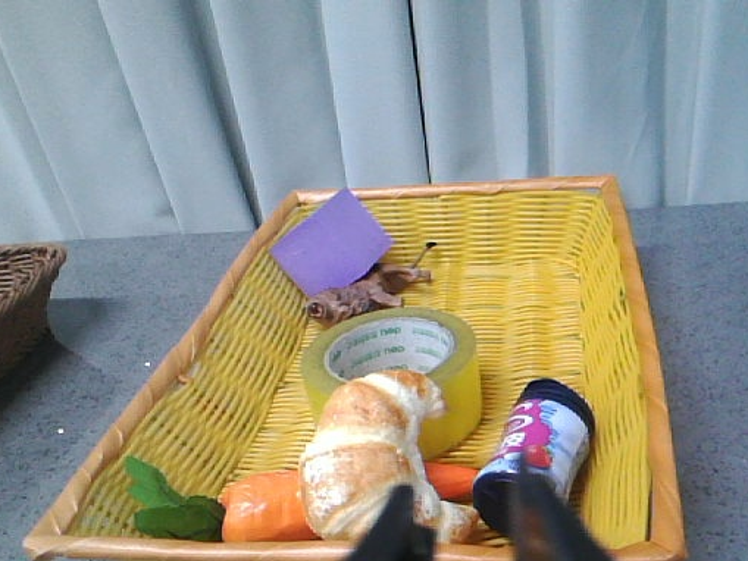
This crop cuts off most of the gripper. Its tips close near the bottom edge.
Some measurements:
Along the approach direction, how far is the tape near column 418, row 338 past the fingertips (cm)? Around 35.9 cm
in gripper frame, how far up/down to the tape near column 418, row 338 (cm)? 10.3 cm down
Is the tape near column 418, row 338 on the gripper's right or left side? Left
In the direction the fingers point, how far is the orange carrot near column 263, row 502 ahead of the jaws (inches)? Around 8.1 in
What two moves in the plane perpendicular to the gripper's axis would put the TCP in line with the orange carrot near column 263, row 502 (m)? 0.099 m to the left / 0.130 m down
